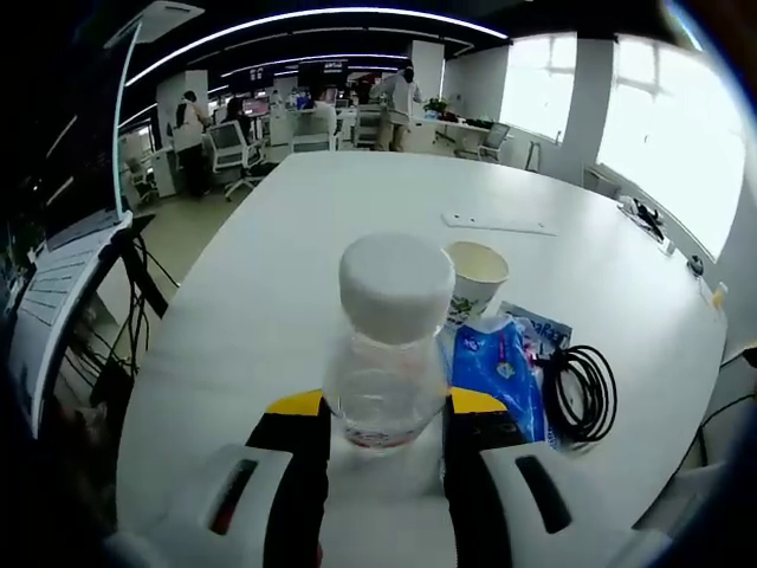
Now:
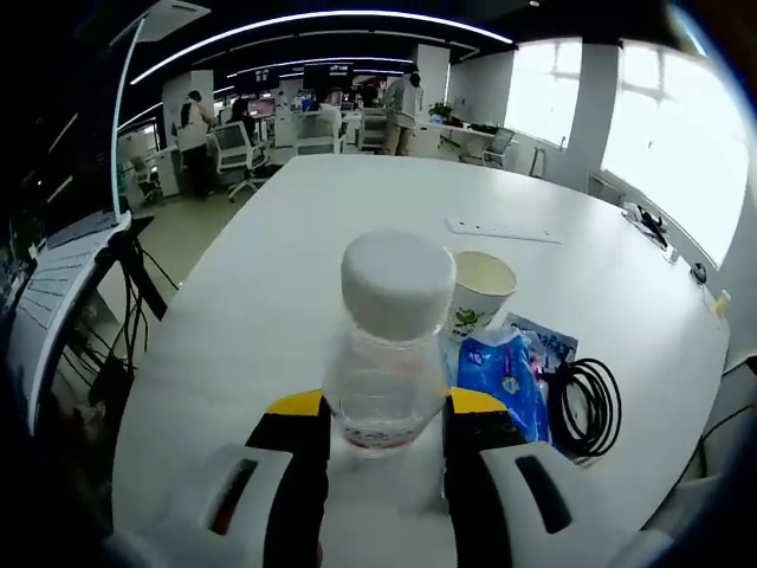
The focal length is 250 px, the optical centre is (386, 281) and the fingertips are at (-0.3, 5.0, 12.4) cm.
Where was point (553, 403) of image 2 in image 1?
[548, 388]
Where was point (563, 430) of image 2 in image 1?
[559, 415]
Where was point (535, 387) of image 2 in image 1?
[529, 372]
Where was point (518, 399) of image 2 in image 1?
[513, 383]
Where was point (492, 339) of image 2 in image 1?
[487, 326]
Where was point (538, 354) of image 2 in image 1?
[533, 341]
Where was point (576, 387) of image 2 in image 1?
[571, 373]
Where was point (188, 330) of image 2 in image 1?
[189, 329]
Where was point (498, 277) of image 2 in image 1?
[491, 266]
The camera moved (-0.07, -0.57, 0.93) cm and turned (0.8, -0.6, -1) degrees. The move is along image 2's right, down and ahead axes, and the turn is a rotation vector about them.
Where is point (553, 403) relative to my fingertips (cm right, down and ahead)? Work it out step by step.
In image 1: (548, 388)
Lens distortion: too large to triangulate
Depth by eye ≈ 17.6 cm
Right of the camera ≈ 15.8 cm
Down from the camera ≈ 11.5 cm
From the fingertips = (right, down, depth) − fingertips = (15.8, 11.5, 17.6) − (-0.3, 5.0, 12.4) = (16.1, 6.5, 5.2) cm
Between the fingers? no
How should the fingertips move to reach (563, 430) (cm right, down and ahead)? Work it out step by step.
In image 1: (559, 415)
Lens distortion: too large to triangulate
Depth by eye ≈ 15.5 cm
Right of the camera ≈ 16.4 cm
Down from the camera ≈ 13.7 cm
From the fingertips = (right, down, depth) − fingertips = (16.4, 13.7, 15.5) − (-0.3, 5.0, 12.4) = (16.7, 8.7, 3.1) cm
Between the fingers? no
